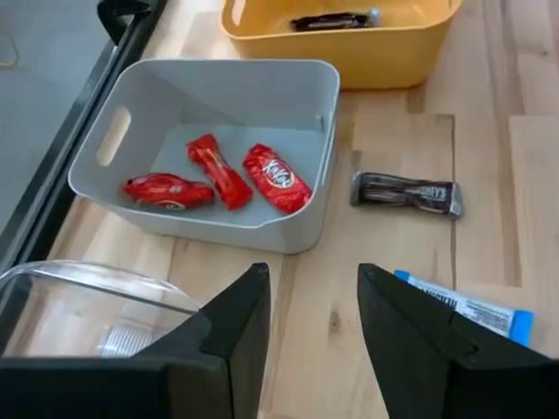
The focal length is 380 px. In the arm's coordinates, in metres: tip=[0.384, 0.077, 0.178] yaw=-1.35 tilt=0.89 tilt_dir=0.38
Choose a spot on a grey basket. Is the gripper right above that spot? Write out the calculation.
Grey basket: at (255, 100)
Going straight down, the gripper lands at: (347, 368)
Gap right in the picture ≈ -0.060 m
Gap up in the picture ≈ 0.221 m
Picture right, in the arm's axes = (cos(yaw), sin(yaw)) = (cos(-1.35), sin(-1.35)) = (0.219, -0.976)
Picture up, in the arm's axes = (-sin(yaw), cos(yaw)) = (0.976, 0.219)
Move = gap right * picture right + gap up * picture up = -0.060 * (0.219, -0.976) + 0.221 * (0.976, 0.219) = (0.203, 0.107) m
New position = tip + move = (0.384, 0.077) + (0.203, 0.107) = (0.587, 0.184) m
Distance to move = sqrt(0.203^2 + 0.107^2) = 0.229 m
Lined up (within 0.02 m)? 0.229 >= 0.02, so no
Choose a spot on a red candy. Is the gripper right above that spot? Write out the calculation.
Red candy: at (283, 187)
Going straight down, the gripper lands at: (347, 368)
Gap right in the picture ≈ -0.040 m
Gap up in the picture ≈ 0.138 m
Picture right, in the arm's axes = (cos(yaw), sin(yaw)) = (cos(-1.35), sin(-1.35)) = (0.219, -0.976)
Picture up, in the arm's axes = (-sin(yaw), cos(yaw)) = (0.976, 0.219)
Move = gap right * picture right + gap up * picture up = -0.040 * (0.219, -0.976) + 0.138 * (0.976, 0.219) = (0.126, 0.069) m
New position = tip + move = (0.384, 0.077) + (0.126, 0.069) = (0.510, 0.146) m
Distance to move = sqrt(0.126^2 + 0.069^2) = 0.144 m
Lined up (within 0.02 m)? 0.144 >= 0.02, so no
